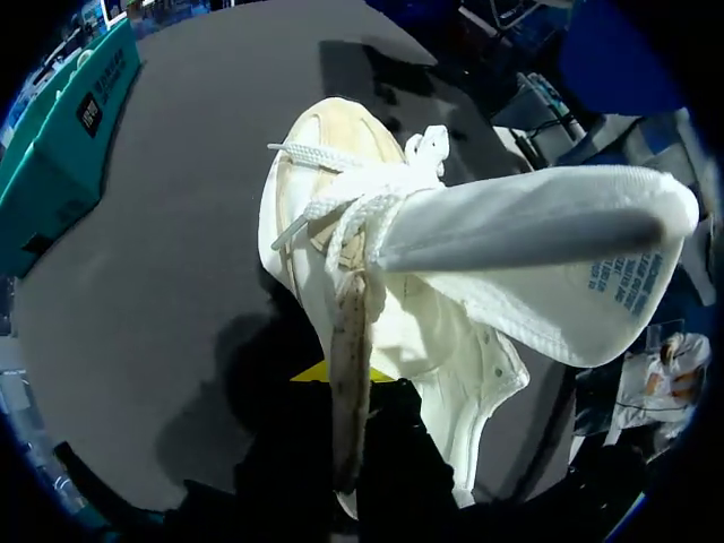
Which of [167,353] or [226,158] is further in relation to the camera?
[226,158]

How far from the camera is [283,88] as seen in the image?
23.4 cm

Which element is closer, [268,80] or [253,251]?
[253,251]

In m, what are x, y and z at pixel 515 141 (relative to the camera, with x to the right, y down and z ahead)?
(0.627, -0.503, 0.677)

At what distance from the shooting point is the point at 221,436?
6.10 inches

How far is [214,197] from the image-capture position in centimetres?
19.3

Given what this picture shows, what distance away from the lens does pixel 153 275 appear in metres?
0.166

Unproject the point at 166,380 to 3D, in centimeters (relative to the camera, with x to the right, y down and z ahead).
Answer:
(-17.3, 10.1, 15.2)

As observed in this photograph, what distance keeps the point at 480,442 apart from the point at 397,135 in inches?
15.54

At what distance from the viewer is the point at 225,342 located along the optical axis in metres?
0.175

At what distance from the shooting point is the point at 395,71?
28.9 centimetres

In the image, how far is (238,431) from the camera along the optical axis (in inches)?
6.31

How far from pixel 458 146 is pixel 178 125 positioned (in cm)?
37.3

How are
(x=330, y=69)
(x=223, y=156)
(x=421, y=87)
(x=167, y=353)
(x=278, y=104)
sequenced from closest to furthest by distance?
(x=167, y=353) → (x=223, y=156) → (x=278, y=104) → (x=330, y=69) → (x=421, y=87)

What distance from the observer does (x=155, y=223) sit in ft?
0.569

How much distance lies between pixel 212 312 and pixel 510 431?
1.271 feet

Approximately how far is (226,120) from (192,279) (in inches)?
7.32

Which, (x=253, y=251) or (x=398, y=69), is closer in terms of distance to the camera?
(x=253, y=251)

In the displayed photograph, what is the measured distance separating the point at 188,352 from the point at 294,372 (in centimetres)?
9.8

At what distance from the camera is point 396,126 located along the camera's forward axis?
10.17 inches

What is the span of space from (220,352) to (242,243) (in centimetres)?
9.7

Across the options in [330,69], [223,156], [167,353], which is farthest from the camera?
[330,69]

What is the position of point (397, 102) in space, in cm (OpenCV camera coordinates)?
(6.0, -23.5, 27.0)
